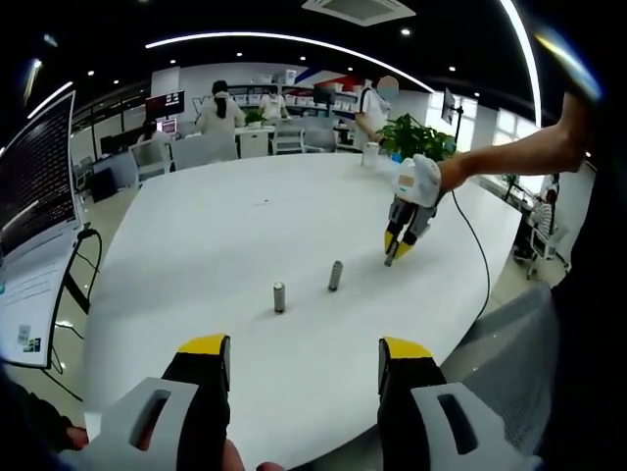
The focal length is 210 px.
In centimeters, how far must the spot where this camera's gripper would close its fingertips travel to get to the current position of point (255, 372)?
16.0

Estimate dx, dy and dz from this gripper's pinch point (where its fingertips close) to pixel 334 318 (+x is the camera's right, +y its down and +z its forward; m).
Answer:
(0.036, 0.052, 0.181)

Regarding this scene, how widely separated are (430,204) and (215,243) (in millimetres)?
426

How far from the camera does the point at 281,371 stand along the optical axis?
0.224 m

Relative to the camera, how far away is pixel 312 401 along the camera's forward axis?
19.3 centimetres

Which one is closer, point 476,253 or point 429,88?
point 476,253

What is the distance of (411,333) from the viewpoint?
274mm

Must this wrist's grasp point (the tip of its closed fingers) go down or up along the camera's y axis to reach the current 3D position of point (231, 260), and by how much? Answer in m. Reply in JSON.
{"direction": "up", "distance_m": 0.028}

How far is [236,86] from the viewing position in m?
3.962

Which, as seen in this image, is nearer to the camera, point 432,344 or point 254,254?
point 432,344

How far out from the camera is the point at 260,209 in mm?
562

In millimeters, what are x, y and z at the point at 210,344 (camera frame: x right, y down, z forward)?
(-51, 51, 89)

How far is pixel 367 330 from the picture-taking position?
280 mm

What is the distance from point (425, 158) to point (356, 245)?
0.250m

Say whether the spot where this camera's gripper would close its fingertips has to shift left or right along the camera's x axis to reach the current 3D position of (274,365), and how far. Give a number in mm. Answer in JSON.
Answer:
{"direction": "left", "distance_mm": 46}

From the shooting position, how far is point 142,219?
493 mm

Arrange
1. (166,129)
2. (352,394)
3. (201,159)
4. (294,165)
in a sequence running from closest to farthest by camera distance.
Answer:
(352,394), (294,165), (201,159), (166,129)

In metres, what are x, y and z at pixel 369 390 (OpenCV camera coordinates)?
(0.077, 0.182, 0.205)

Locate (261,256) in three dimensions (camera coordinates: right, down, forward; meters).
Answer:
(-0.093, 0.023, 0.401)

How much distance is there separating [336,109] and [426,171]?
5.703 metres

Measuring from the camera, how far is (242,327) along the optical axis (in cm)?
27.1

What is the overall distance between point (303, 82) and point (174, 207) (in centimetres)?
586.5

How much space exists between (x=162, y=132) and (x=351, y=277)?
267.7 cm

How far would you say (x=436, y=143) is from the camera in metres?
0.630

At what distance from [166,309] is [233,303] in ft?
0.399

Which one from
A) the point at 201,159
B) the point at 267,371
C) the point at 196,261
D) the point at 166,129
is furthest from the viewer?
the point at 166,129

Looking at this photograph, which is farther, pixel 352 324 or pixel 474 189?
pixel 474 189
